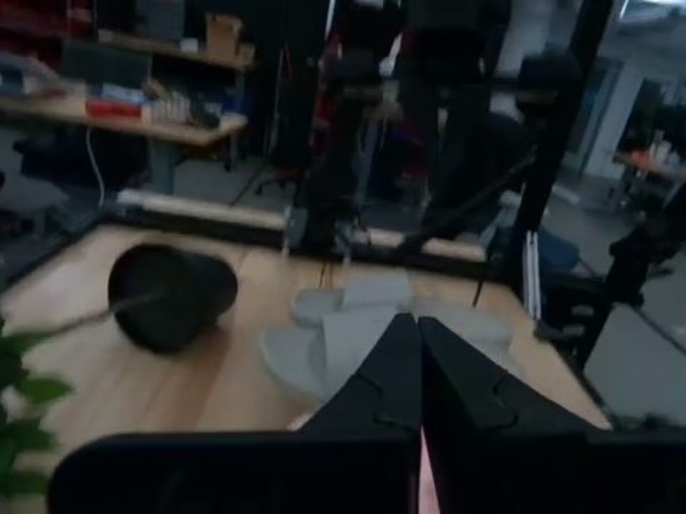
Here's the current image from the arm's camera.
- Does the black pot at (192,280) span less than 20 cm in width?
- Yes.
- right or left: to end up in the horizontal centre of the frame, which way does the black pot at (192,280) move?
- Right.
